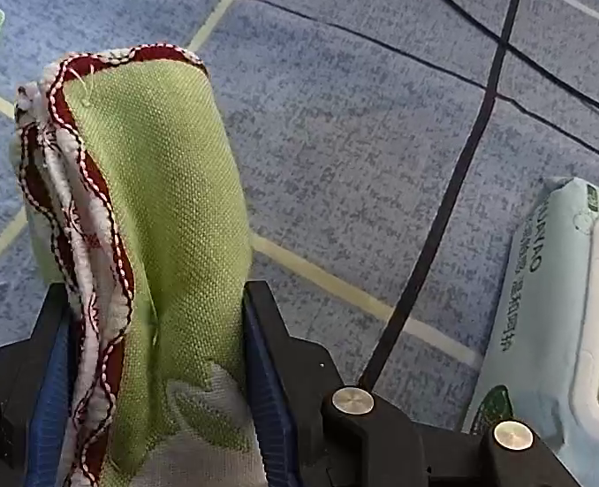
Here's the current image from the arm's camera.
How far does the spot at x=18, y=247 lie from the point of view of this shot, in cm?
22.3 cm
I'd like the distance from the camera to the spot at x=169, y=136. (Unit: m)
0.118 m
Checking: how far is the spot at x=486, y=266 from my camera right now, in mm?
251 mm
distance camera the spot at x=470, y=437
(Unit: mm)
84 mm
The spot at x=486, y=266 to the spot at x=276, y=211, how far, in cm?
10.5 cm
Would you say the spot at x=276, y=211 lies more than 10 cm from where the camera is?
Yep
